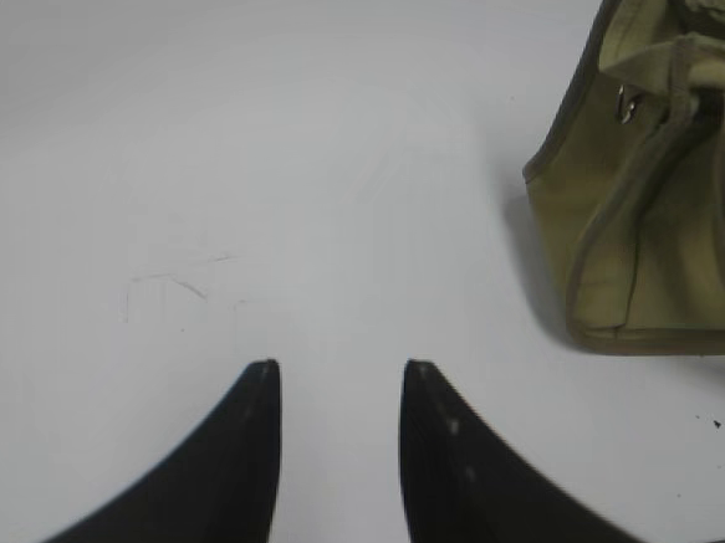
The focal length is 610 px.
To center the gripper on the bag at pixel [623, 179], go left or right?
Right.
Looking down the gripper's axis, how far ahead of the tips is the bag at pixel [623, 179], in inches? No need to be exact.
About 8 in.
